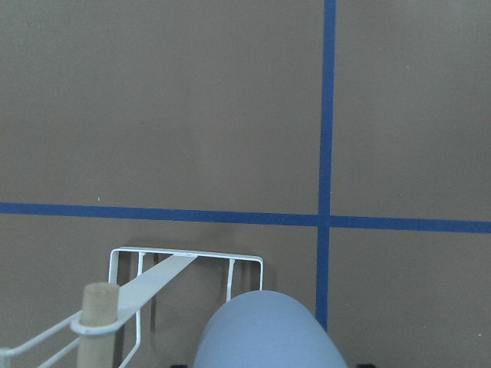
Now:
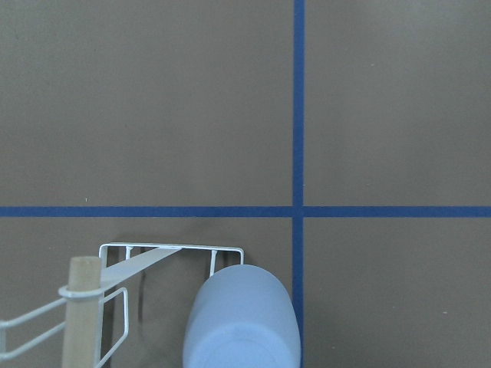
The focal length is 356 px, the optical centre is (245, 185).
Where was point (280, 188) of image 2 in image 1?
[305, 194]
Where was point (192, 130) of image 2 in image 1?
[212, 128]
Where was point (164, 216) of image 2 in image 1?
[180, 220]
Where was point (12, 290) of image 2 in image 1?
[21, 291]
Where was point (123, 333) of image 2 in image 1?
[135, 344]
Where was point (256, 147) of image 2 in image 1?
[281, 149]
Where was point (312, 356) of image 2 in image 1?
out of view
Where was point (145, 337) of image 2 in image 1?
[157, 346]
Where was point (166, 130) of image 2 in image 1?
[184, 128]
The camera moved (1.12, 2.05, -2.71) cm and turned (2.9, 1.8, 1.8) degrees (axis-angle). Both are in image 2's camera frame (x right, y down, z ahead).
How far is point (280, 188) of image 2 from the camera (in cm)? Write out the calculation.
In image 1: (305, 194)
Lens distortion: small
With the camera's turn undone = (305, 194) rotated by (-2.9, -1.8, -1.8) degrees = (294, 210)
Disparity in y = 210 - 188 = 22 px
Pixels from centre = 210 - 185 = 25 px
Depth = (focal length · move down - pixels from centre · move ahead) / disparity = (356 · 2.05 - 25 · (-2.71)) / 22 = (729.8 - (-67.75)) / 22 = 797.55 / 22 = 36.3 cm
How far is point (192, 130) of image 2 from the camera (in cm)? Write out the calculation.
In image 1: (212, 128)
Lens distortion: small
With the camera's turn undone = (212, 128) rotated by (-2.9, -1.8, -1.8) degrees = (199, 147)
Disparity in y = 147 - 130 = 17 px
Pixels from centre = 147 - 185 = -38 px
Depth = (focal length · move down - pixels from centre · move ahead) / disparity = (356 · 2.05 - (-38) · (-2.71)) / 17 = (729.8 - 102.98) / 17 = 626.82 / 17 = 36.9 cm
